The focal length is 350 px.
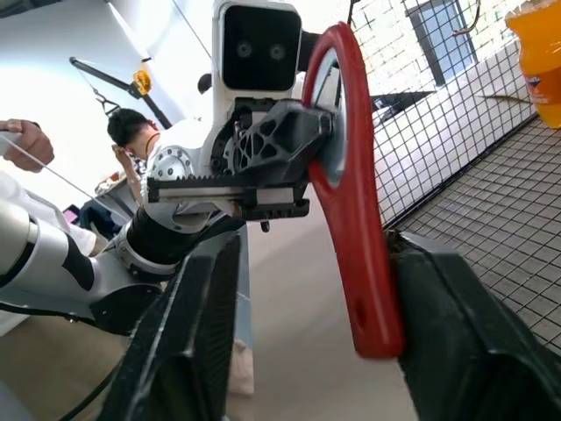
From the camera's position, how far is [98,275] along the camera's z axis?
0.971 feet

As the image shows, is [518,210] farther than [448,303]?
Yes

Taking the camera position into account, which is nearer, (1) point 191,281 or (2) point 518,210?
(1) point 191,281

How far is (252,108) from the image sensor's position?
0.163m

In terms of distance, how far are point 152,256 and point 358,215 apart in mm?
273

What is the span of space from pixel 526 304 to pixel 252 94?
22.4 centimetres

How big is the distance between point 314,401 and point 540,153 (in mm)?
320

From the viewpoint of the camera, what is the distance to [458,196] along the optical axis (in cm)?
36.2

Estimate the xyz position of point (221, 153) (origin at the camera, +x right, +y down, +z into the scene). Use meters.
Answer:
(-0.030, -0.029, 0.182)

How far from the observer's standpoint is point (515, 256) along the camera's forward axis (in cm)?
26.2

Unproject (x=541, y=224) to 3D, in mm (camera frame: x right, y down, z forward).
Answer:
(209, 13, 272)

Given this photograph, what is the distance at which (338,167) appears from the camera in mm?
83

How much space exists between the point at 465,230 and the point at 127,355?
1.066ft

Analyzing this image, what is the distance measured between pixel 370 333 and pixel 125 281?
289 millimetres

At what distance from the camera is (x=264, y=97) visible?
0.604 ft

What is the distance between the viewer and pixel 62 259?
0.872 ft

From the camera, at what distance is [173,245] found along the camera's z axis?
30.1 centimetres

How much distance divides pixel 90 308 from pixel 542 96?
1.407 ft

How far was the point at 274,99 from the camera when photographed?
181 millimetres

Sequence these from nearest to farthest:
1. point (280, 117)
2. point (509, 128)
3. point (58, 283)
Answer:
point (280, 117), point (58, 283), point (509, 128)

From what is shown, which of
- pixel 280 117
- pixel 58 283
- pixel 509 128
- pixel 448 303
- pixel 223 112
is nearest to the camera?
pixel 448 303

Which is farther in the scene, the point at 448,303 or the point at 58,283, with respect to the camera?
the point at 58,283

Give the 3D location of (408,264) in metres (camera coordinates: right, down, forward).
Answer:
(0.028, 0.012, 0.074)
